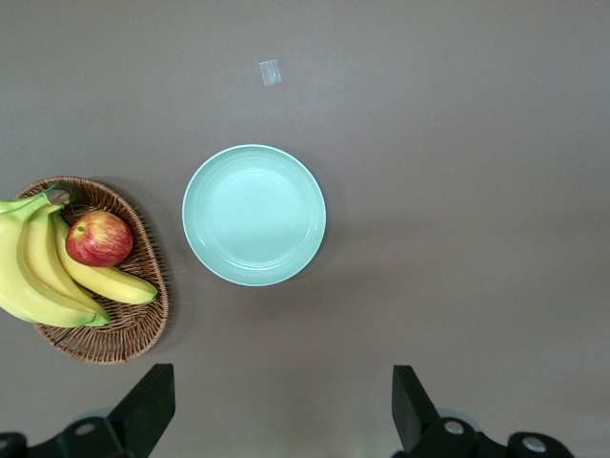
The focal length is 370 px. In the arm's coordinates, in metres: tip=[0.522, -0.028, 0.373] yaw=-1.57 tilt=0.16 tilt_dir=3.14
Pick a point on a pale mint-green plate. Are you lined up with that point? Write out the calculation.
Pale mint-green plate: at (253, 204)
Going straight down, the gripper lands at: (300, 213)
Offset right in the image ≈ -0.068 m
Offset up in the image ≈ 0.014 m
Image right, in the arm's axes = (cos(yaw), sin(yaw)) = (cos(-1.57), sin(-1.57)) = (0.001, -1.000)
Image up, in the arm's axes = (-sin(yaw), cos(yaw)) = (1.000, 0.001)
Move = offset right × image right + offset up × image up = -0.068 × (0.001, -1.000) + 0.014 × (1.000, 0.001) = (0.014, 0.068) m
New position = tip + move = (0.522, -0.028) + (0.014, 0.068) = (0.536, 0.040) m
Length of the move = √(0.014² + 0.068²) = 0.069 m
Lined up (within 0.02 m)? 0.069 ≥ 0.02, so no
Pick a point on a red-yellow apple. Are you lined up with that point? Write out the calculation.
Red-yellow apple: at (100, 239)
Going straight down, the gripper lands at: (300, 213)
Offset right in the image ≈ -0.251 m
Offset up in the image ≈ -0.014 m
Image right, in the arm's axes = (cos(yaw), sin(yaw)) = (cos(-1.57), sin(-1.57)) = (0.001, -1.000)
Image up, in the arm's axes = (-sin(yaw), cos(yaw)) = (1.000, 0.001)
Move = offset right × image right + offset up × image up = -0.251 × (0.001, -1.000) + (-0.014) × (1.000, 0.001) = (-0.014, 0.251) m
New position = tip + move = (0.522, -0.028) + (-0.014, 0.251) = (0.508, 0.223) m
Length of the move = √((-0.014)² + 0.251²) = 0.251 m
Lined up (within 0.02 m)? 0.251 ≥ 0.02, so no
